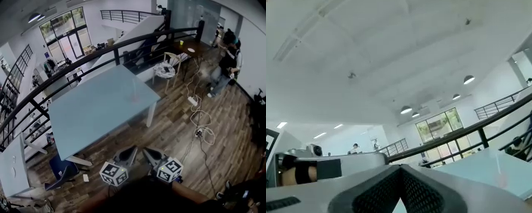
The estimated depth of the spot at pixel column 338, row 101 from the camera is 3.6 m.
Seen from the camera, the spot at pixel column 386, row 48 lies at a depth of 3.2 m.
Of the spot at pixel column 410, row 118 and the spot at pixel column 335, row 55, the one sitting further away is the spot at pixel column 410, row 118.
Looking at the spot at pixel column 396, row 57 and the spot at pixel column 324, row 51, the one further back is the spot at pixel column 396, row 57.
The range from the camera to the spot at pixel column 387, row 24 is 2.4 m.
The spot at pixel column 338, row 101 and the spot at pixel column 386, row 48 are 2.3 m apart.
